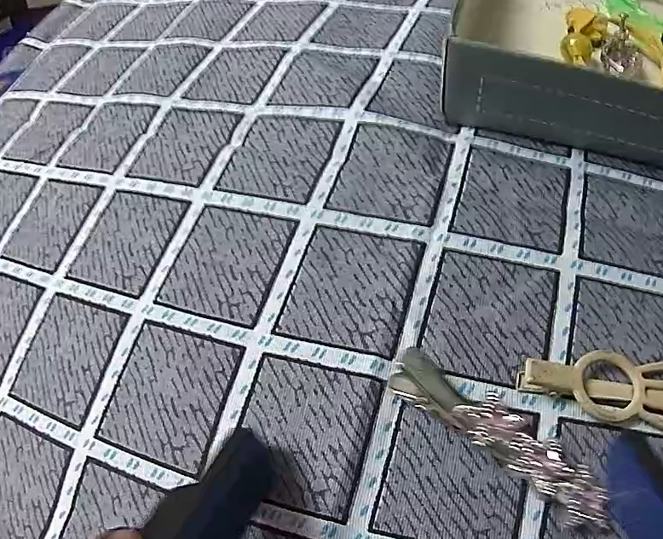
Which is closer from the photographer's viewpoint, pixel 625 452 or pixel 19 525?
pixel 625 452

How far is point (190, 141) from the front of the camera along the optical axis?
0.613ft

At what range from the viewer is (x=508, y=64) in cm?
14.7

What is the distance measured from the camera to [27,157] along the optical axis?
0.200 metres

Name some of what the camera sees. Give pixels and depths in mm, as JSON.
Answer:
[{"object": "sparkly silver hair clip", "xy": [497, 437], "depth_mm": 118}, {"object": "beige hair clip", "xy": [619, 391], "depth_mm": 117}]

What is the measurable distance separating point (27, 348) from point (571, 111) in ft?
0.630

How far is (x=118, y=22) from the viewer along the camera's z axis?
256 millimetres

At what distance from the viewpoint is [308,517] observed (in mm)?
114

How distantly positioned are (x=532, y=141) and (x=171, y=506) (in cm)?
15.7

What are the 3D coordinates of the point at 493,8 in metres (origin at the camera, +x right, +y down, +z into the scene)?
(0.069, -0.121, 0.212)

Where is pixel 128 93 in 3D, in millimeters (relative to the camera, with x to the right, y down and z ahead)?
(-92, -77, 212)

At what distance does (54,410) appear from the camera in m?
0.137

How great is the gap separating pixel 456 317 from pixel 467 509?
5.1 cm

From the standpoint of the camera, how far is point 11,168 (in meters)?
0.198

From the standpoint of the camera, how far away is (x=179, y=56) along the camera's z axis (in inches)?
8.78

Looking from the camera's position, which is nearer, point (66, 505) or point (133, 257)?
point (66, 505)

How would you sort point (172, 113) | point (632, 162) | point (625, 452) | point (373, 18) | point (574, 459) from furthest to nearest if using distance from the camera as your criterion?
point (373, 18)
point (172, 113)
point (632, 162)
point (574, 459)
point (625, 452)
